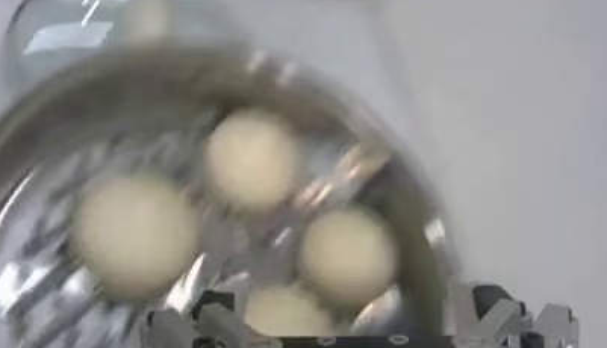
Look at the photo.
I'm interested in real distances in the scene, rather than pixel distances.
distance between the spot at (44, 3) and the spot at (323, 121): 39.8 cm
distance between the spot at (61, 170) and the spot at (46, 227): 4.0 cm
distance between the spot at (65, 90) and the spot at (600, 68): 44.5 cm
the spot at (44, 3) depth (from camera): 58.4 cm
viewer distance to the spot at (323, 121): 38.7 cm
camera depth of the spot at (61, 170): 33.4 cm
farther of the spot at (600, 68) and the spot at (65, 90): the spot at (600, 68)
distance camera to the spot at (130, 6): 60.9 cm
